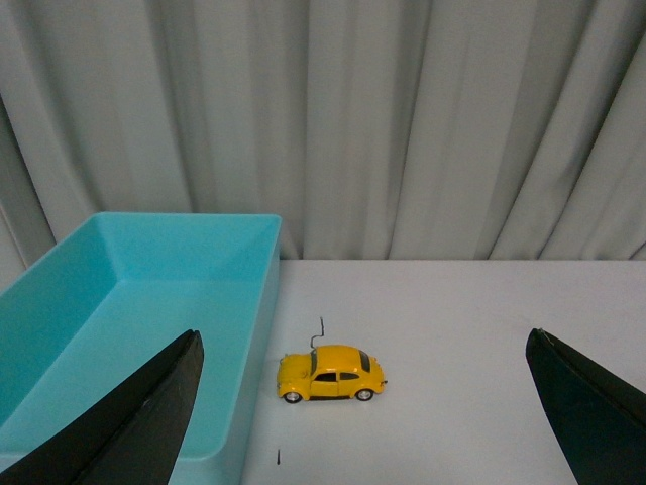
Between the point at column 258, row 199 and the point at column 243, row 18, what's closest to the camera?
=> The point at column 243, row 18 is closer to the camera.
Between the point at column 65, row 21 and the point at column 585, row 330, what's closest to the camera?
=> The point at column 65, row 21 is closer to the camera.
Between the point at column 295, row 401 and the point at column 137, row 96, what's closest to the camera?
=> The point at column 295, row 401 is closer to the camera.
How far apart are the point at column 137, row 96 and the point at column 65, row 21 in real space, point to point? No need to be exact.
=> The distance is about 98 mm.
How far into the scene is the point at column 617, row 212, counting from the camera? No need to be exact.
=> The camera is 559 mm from the point at column 617, row 212.
